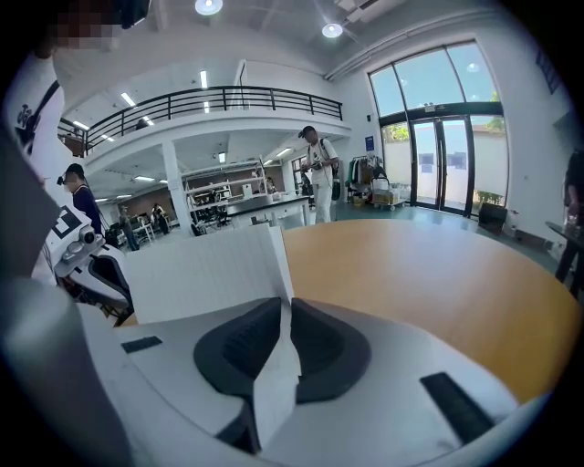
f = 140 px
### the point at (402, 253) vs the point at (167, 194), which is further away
point at (167, 194)

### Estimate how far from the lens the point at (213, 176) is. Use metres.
5.75

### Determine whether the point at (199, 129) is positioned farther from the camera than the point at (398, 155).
No.

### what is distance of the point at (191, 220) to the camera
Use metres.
2.83

